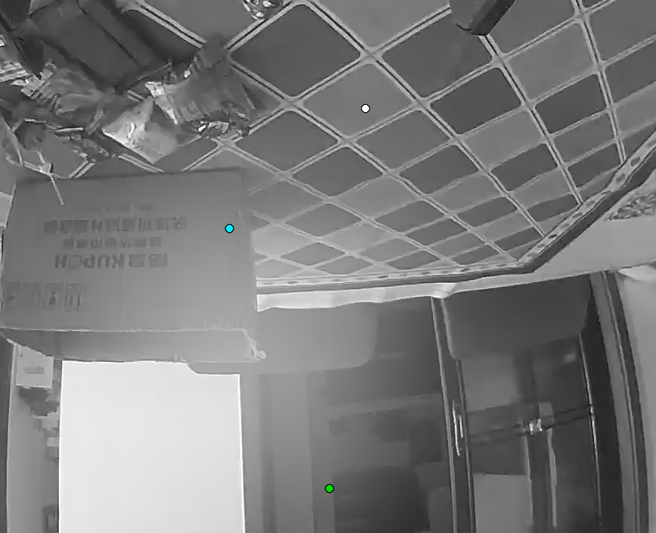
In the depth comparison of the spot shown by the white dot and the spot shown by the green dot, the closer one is the spot shown by the white dot.
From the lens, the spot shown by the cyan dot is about 42.6 cm away.
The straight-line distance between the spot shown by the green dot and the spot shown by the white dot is 169.2 cm.
